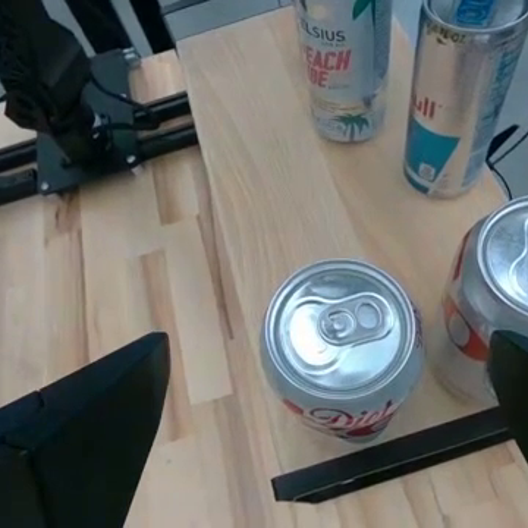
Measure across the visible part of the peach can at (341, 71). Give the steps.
Physical size ~ 5.3 cm
Edge pixels: (307, 71), (387, 71)
Size in pixels = 387 - 307 = 80 px
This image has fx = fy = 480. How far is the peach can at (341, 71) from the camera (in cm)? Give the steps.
Depth = focal length * physical size / size in pixels = 480 * 5.3 / 80 = 31.8 cm
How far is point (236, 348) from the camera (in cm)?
45.9
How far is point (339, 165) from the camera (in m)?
0.357
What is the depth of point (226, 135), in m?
0.387
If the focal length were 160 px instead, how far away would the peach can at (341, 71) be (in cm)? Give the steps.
Depth = focal length * physical size / size in pixels = 160 * 5.3 / 80 = 10.6 cm
